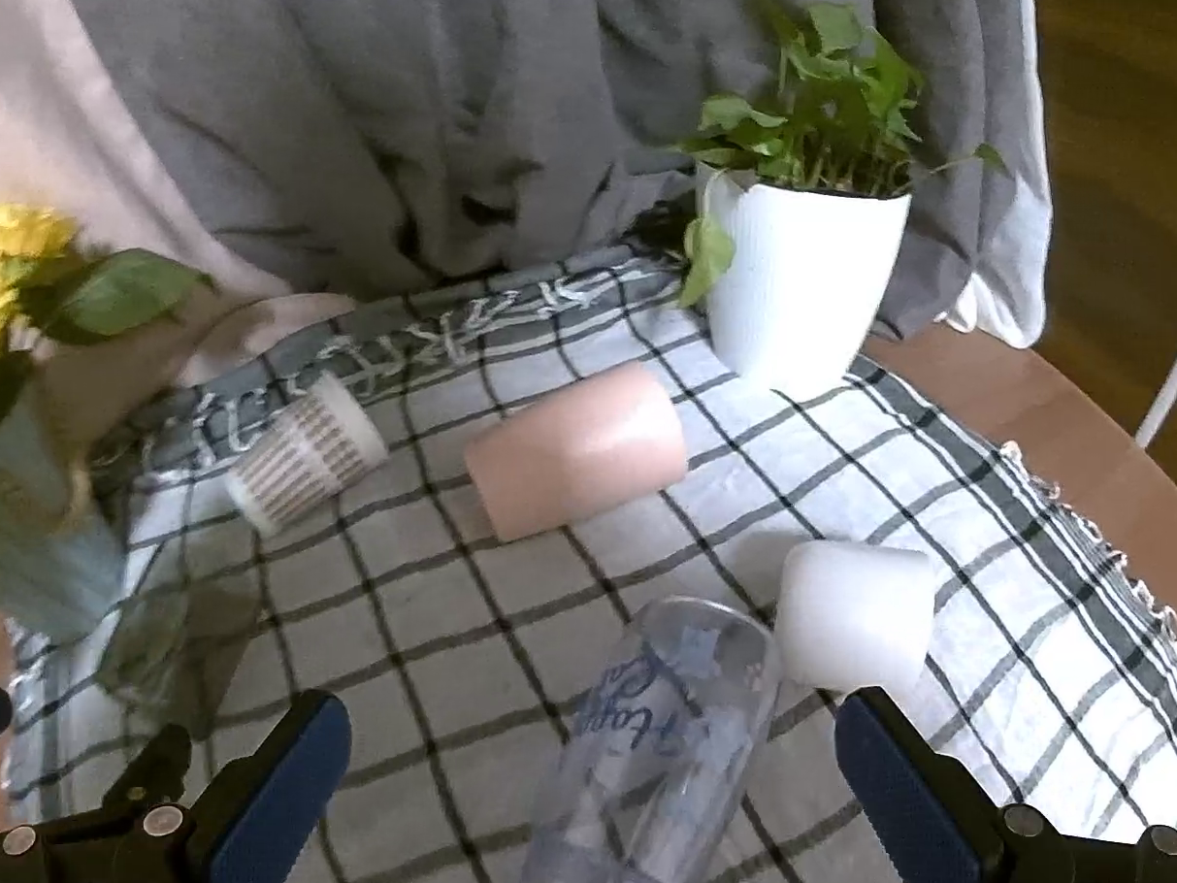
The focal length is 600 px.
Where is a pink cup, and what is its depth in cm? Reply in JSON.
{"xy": [596, 444], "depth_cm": 29.5}
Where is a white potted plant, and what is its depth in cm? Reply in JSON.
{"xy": [812, 173], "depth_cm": 31.5}
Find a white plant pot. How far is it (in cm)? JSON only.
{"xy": [796, 300], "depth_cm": 33.1}
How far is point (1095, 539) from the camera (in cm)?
29.2
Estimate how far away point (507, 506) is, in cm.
29.2
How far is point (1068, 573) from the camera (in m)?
0.281
